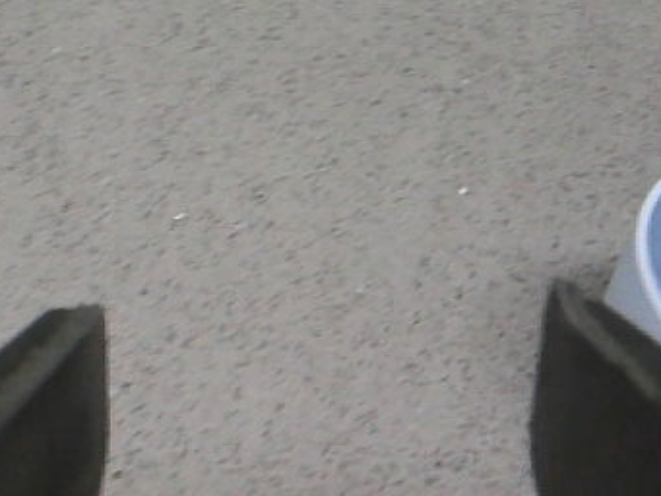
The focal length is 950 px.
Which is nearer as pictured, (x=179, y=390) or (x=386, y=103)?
(x=179, y=390)

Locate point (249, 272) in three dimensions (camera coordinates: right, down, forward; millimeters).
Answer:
(-30, 9, 357)

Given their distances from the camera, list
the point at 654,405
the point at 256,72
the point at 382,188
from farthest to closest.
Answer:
the point at 256,72
the point at 382,188
the point at 654,405

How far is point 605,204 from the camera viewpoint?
0.383m

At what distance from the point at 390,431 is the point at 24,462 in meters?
0.245

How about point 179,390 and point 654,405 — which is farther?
point 179,390

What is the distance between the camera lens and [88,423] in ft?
0.346

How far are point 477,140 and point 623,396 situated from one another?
12.13 inches

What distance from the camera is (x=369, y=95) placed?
40.7cm

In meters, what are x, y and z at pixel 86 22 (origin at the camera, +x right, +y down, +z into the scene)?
(-0.111, -0.102, 0.422)

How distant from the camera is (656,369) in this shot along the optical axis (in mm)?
96

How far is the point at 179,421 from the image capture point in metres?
0.324

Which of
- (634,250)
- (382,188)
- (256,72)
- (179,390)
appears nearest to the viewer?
(634,250)

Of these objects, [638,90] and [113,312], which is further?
[638,90]

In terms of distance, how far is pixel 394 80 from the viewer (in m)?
0.413

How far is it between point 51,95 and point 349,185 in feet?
0.437

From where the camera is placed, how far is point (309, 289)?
1.161 feet

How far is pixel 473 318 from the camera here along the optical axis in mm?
351

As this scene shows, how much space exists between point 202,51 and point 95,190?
8.6cm

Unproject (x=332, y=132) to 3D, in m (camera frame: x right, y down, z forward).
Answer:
(0.001, -0.048, 0.395)

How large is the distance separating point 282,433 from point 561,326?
224mm

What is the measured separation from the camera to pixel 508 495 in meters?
0.317
